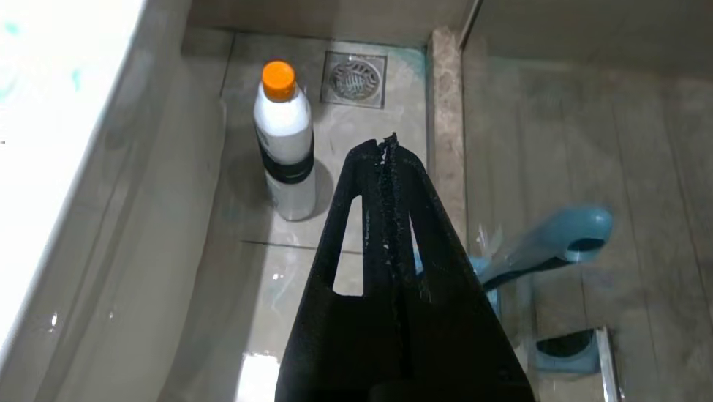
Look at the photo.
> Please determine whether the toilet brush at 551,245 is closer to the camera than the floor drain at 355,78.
Yes
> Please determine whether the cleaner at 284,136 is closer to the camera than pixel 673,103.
Yes
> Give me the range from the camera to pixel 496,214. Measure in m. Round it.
0.64 meters
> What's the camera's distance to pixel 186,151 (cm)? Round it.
58 centimeters
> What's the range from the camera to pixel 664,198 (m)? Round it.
0.71 meters
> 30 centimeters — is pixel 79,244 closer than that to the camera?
Yes
